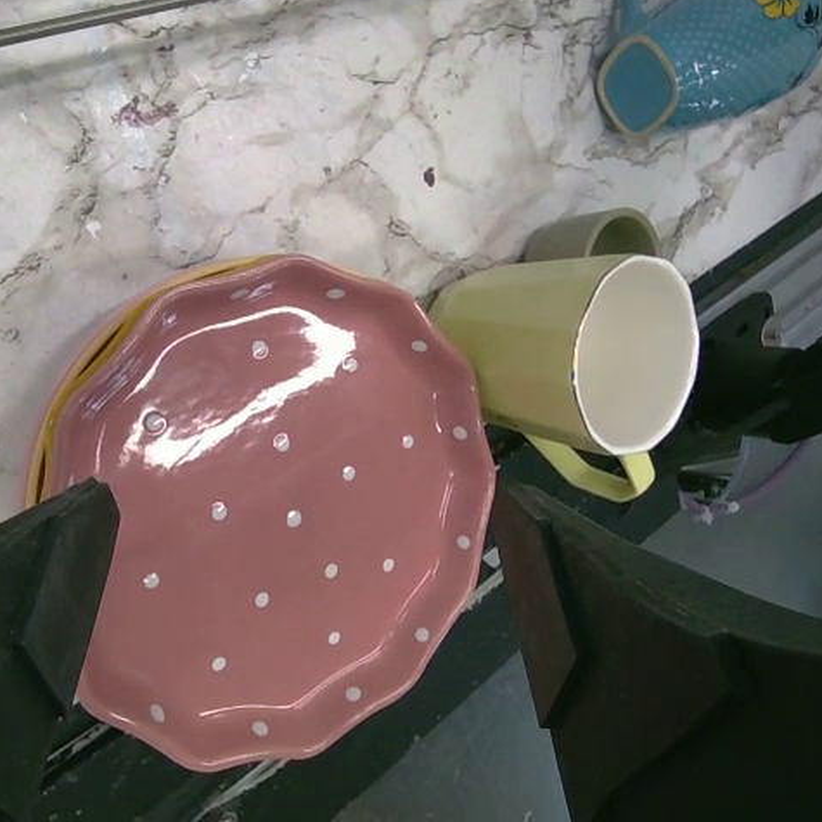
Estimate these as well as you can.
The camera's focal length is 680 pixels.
**what is distance of the pink dotted plate to the camera
Answer in cm. Roughly is fine. Leave out the unit.**
27

**How much jaw opening does the mug at (580,324) require? Answer in cm. Roughly is fine. Leave out the unit.**
9

